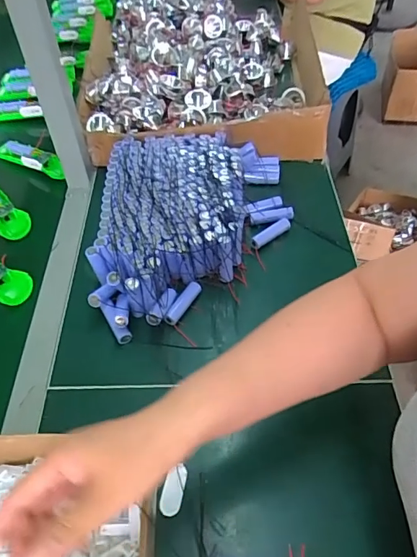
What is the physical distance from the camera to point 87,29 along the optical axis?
1189mm

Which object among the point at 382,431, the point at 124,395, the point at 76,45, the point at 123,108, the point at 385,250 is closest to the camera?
the point at 382,431

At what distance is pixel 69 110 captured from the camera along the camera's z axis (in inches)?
27.93

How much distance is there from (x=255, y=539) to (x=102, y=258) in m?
0.36

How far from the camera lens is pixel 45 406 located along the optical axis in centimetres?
50.2

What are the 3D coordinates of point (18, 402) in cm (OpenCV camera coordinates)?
(-22.1, 14.5, 50.2)

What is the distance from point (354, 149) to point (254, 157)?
1561mm

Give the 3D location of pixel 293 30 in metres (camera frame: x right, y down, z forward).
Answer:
(0.200, -0.592, 1.120)

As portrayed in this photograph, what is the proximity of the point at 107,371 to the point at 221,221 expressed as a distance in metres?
0.24

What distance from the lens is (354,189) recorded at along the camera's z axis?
201.0cm

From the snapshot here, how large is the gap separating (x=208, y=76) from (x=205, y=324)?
541mm

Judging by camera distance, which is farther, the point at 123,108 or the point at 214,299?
the point at 123,108

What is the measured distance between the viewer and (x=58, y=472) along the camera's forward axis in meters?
0.29

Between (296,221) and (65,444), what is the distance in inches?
19.59

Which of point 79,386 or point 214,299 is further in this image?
point 214,299

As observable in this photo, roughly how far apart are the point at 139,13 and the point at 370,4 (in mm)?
683

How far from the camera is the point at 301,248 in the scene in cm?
66.0

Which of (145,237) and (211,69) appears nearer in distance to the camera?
(145,237)

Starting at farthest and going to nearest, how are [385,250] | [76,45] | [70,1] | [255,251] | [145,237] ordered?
[70,1]
[76,45]
[385,250]
[255,251]
[145,237]

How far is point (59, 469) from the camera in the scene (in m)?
0.29

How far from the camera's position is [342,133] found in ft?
6.02

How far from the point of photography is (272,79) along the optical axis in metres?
1.00

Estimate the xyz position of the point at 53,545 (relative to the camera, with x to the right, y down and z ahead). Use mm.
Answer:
(-96, 165, 263)
